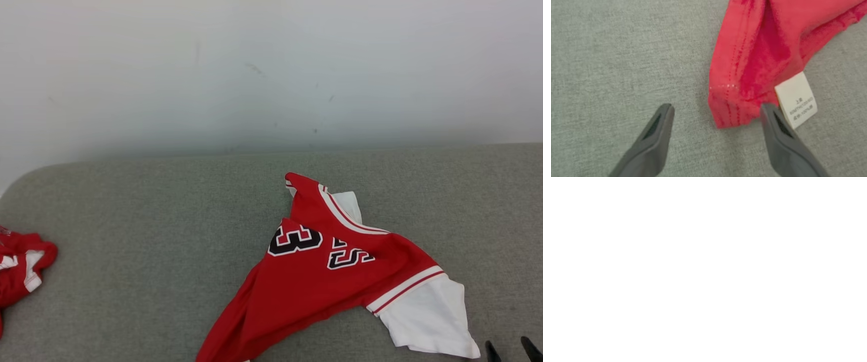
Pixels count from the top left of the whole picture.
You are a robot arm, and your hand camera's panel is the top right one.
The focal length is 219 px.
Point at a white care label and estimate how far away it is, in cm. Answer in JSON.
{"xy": [796, 99], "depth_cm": 14.0}
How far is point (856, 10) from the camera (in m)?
0.204
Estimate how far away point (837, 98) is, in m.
0.156
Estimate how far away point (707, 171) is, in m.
0.118
